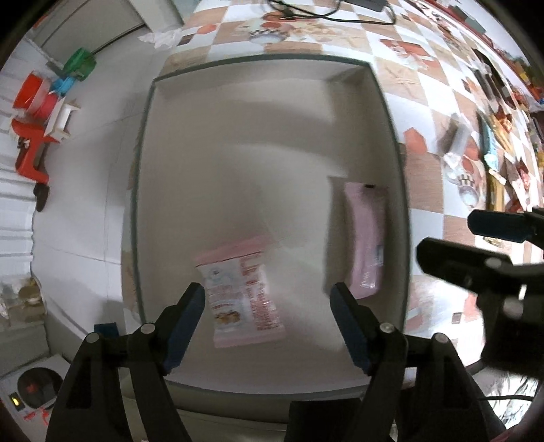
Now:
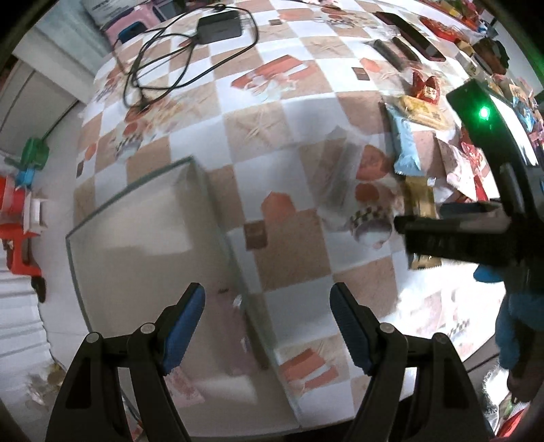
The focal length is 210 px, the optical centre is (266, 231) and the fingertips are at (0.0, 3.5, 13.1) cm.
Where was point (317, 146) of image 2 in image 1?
[442, 115]
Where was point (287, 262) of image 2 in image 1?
[418, 188]
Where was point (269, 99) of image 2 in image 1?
[410, 66]
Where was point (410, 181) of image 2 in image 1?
[492, 173]
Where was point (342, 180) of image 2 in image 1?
[459, 147]
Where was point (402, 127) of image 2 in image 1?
[491, 135]
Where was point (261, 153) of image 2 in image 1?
[405, 97]
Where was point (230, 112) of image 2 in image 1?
[380, 57]
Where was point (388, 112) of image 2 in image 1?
[482, 121]
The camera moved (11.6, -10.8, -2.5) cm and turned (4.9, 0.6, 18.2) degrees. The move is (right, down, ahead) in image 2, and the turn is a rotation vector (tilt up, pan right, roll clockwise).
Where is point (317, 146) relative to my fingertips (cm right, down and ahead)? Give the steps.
In image 1: (442, 115)
Lens distortion: too large to triangulate
Depth ≈ 21.0 cm
Right of the camera ≈ 5.5 cm
Down from the camera ≈ -9.3 cm
From the fingertips = (right, down, depth) - fingertips = (5.5, -9.3, 21.0) - (0.0, 3.5, 13.1) = (5.5, -12.8, 7.9) cm
Is that point where the fingertips would close? no
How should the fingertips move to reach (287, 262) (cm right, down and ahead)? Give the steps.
In image 1: (418, 188)
Lens distortion: too large to triangulate
Depth ≈ 20.6 cm
Right of the camera = (x - centre x) * depth / focal length = (287 - 266) * 20.6 / 210 = 2.1 cm
Down from the camera = (y - centre y) * depth / focal length = (262 - 231) * 20.6 / 210 = 3.0 cm
From the fingertips = (right, down, depth) - fingertips = (2.1, 3.0, 20.6) - (0.0, 3.5, 13.1) = (2.1, -0.5, 7.5) cm
Is that point where the fingertips would close? no
